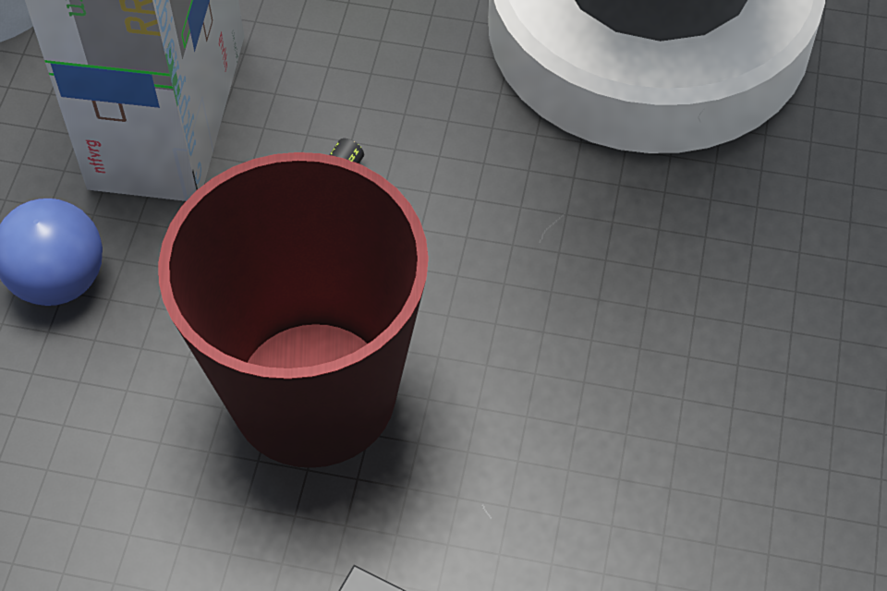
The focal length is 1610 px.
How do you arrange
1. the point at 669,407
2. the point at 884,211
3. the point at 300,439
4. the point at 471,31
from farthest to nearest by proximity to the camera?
the point at 471,31
the point at 884,211
the point at 669,407
the point at 300,439

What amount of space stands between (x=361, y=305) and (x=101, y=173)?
0.109 meters

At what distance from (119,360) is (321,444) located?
8.4cm

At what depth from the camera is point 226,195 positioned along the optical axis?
473 millimetres

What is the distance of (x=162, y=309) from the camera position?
21.20 inches

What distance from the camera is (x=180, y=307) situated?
45.6 centimetres

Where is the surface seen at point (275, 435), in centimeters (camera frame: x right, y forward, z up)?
(-5.0, 48.2, -4.2)

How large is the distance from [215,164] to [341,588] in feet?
0.602

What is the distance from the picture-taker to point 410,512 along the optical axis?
0.499m

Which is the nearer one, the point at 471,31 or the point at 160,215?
the point at 160,215

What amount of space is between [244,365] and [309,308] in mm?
89

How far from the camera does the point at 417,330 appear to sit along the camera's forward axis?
21.02 inches

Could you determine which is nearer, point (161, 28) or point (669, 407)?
point (161, 28)

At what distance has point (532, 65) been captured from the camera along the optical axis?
1.834 feet

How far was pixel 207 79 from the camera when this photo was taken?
55.1 centimetres

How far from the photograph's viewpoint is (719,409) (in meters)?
0.518

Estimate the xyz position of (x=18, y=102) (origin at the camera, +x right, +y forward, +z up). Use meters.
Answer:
(-0.154, 0.585, 0.070)

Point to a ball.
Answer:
[49,251]
